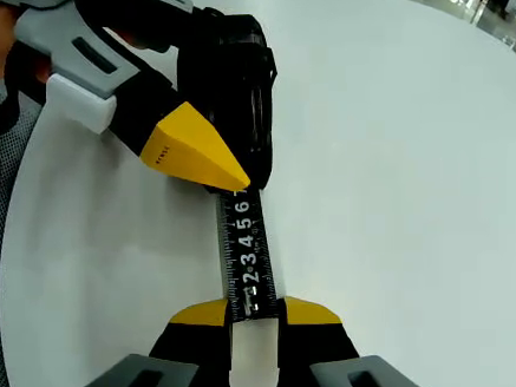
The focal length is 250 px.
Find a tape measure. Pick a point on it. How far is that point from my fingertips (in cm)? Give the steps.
Where the fingertips would meet: at (263, 290), depth ≈ 12.5 cm
Tape measure: at (246, 261), depth ≈ 11.3 cm
Ahead = object depth - fingertip depth = 11.3 - 12.5 = -1.2 cm
Right of the fingertips ≈ -0.9 cm
Down from the fingertips ≈ -2.1 cm
Distance = sqrt(ahead^2 + right^2 + down^2) = sqrt((-1.2)^2 + (-0.9)^2 + (-2.1)^2) = 2.6 cm
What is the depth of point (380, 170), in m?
0.161
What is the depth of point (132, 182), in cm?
16.0
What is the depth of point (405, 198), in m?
0.151
